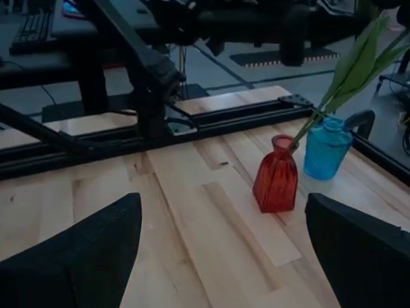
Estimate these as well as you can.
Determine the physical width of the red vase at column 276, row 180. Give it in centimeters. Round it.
Somewhere near 6 centimeters.

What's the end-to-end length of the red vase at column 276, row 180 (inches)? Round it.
It's 4 inches long.

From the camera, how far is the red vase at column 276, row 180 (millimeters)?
Maybe 410 millimeters.

